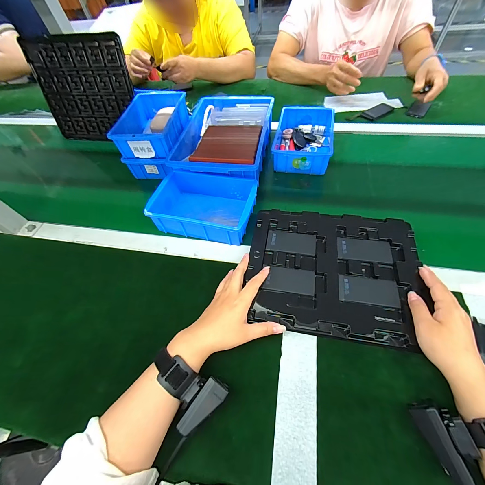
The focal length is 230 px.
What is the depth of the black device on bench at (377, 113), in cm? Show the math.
Edge pixels: (364, 118), (391, 106)
True span ≈ 8.7 cm
Span in pixels = √((391 - 364)² + (118 - 106)²) = 30 px
Distance = focal length × true span / span in pixels = 230 × 8.7 / 30 = 66.7 cm
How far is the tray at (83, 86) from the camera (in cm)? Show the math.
Edge pixels: (18, 39), (106, 139)
True span ≈ 37.6 cm
Span in pixels = √((106 - 18)² + (139 - 39)²) = 133 px
Distance = focal length × true span / span in pixels = 230 × 37.6 / 133 = 65.0 cm
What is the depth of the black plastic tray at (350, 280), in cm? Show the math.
Edge pixels: (245, 279), (421, 279)
True span ≈ 29.3 cm
Span in pixels = 421 - 245 = 176 px
Distance = focal length × true span / span in pixels = 230 × 29.3 / 176 = 38.3 cm
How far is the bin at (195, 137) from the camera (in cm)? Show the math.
Edge pixels: (169, 155), (265, 154)
True span ≈ 24.2 cm
Span in pixels = √((265 - 169)² + (155 - 154)²) = 96 px
Distance = focal length × true span / span in pixels = 230 × 24.2 / 96 = 58.0 cm
